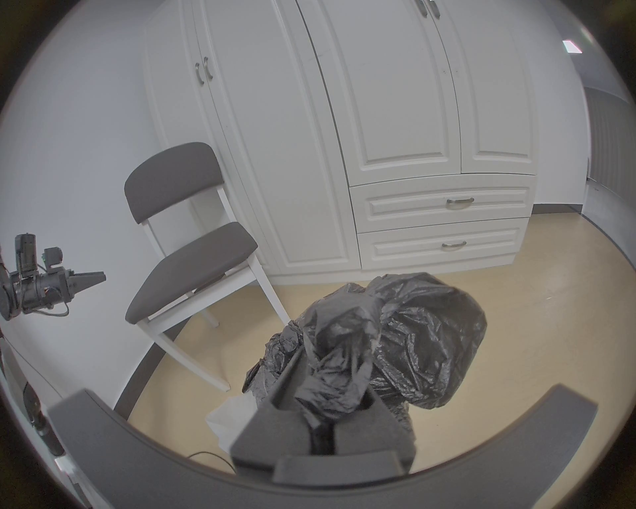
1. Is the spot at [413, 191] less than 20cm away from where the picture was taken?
No.
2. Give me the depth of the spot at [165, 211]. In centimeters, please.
78.0cm.
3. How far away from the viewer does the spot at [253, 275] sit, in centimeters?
41.3cm.
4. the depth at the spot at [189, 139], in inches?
21.1in.
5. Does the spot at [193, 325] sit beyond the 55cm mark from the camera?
Yes.
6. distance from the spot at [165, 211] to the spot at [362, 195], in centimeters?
107.5cm.
